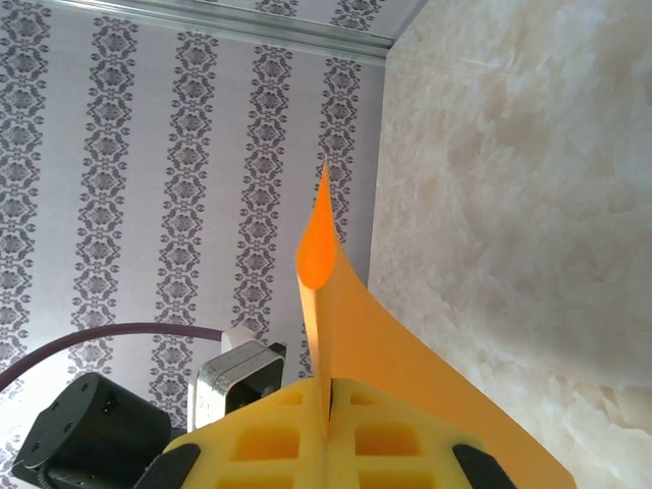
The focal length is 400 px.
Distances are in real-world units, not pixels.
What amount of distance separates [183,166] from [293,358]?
0.404m

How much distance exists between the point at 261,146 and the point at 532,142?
510mm

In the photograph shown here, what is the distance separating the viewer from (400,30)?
0.671 metres

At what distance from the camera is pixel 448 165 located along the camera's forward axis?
18.26 inches

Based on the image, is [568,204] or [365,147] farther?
[365,147]

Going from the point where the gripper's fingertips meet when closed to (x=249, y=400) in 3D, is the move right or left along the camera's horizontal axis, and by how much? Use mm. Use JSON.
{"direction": "left", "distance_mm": 40}

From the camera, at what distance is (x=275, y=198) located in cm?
74.4

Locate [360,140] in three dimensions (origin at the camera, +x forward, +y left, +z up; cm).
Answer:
(77.2, -6.5, 21.0)

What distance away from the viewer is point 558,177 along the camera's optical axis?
29.5 centimetres

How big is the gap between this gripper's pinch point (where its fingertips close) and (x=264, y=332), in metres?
0.675

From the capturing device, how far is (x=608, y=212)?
0.251 metres

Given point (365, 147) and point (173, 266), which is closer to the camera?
point (173, 266)

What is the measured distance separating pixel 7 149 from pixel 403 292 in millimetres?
675

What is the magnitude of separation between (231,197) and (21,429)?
1.725ft

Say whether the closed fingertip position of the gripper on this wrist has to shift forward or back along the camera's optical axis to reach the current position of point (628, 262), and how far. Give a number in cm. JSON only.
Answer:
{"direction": "forward", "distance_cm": 14.3}

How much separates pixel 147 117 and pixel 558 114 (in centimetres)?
63.8

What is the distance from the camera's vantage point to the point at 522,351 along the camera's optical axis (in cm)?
31.9

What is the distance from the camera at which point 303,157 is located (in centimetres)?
75.2

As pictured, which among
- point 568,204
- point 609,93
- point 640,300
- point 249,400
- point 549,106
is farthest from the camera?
point 549,106

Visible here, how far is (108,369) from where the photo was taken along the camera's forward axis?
2.263ft

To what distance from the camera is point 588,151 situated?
27.0cm

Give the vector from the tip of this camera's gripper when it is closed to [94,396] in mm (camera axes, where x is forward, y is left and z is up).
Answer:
(137, 135, -50)

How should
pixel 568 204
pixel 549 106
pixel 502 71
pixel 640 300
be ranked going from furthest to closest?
pixel 502 71 > pixel 549 106 > pixel 568 204 > pixel 640 300

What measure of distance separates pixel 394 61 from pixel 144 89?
43.5 cm

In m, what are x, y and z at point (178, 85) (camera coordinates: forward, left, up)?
(0.701, 0.260, 0.289)

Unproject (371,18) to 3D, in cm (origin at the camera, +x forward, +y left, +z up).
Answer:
(68.4, -7.8, 39.6)

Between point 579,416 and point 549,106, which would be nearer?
point 579,416
